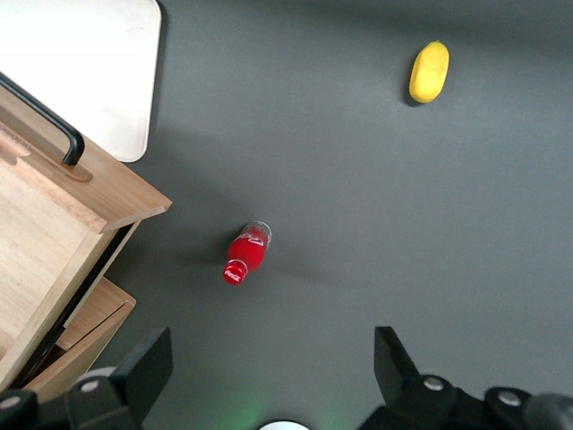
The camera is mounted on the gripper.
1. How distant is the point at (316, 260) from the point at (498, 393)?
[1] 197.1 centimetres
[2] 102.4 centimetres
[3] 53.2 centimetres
[3]
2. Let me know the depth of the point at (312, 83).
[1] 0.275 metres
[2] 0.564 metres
[2]
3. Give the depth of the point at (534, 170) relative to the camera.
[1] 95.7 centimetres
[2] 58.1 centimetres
[2]
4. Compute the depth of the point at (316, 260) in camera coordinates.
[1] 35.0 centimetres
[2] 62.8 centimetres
[2]
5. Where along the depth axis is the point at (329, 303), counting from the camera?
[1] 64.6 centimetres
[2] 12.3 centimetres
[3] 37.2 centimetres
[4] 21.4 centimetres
[1]
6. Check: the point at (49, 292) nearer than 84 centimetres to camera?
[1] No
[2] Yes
[2]
